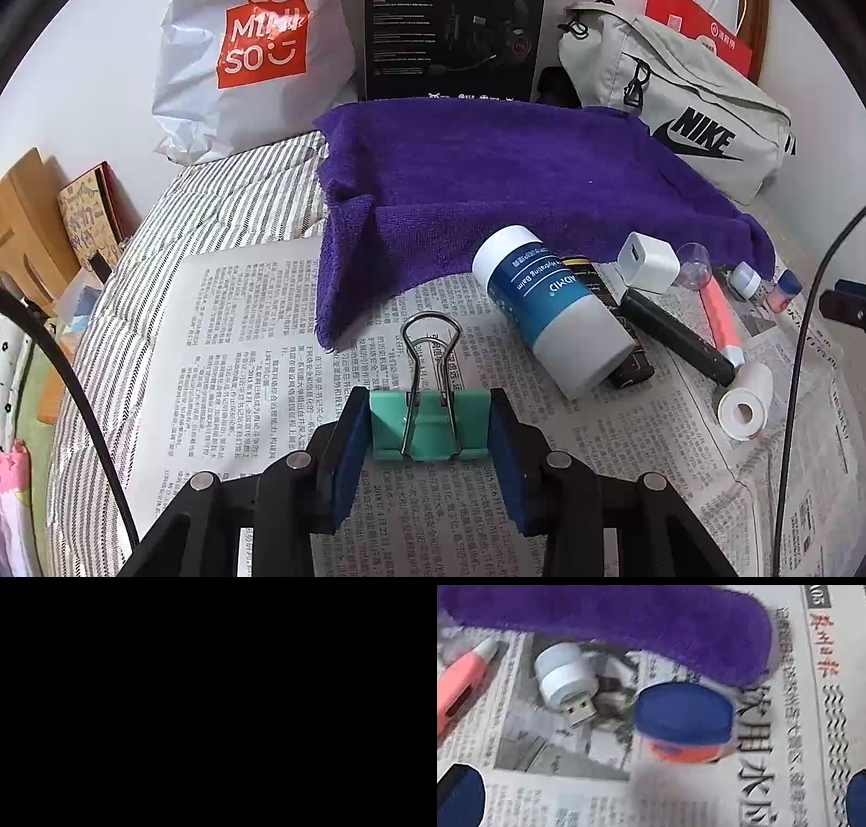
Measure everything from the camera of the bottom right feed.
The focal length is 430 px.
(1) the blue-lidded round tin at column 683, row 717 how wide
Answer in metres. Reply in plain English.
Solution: In reality, the blue-lidded round tin at column 683, row 717 is 0.037 m wide.
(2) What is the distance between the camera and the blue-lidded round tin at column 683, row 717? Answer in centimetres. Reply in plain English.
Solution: Seen from the camera, the blue-lidded round tin at column 683, row 717 lies at a depth of 14.9 cm.
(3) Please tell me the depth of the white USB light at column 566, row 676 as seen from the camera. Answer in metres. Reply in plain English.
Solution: From where the picture was taken, the white USB light at column 566, row 676 is about 0.170 m away.
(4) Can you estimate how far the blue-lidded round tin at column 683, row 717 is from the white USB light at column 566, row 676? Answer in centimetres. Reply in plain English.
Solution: Measured point to point, the white USB light at column 566, row 676 and the blue-lidded round tin at column 683, row 717 are 5.3 cm apart.
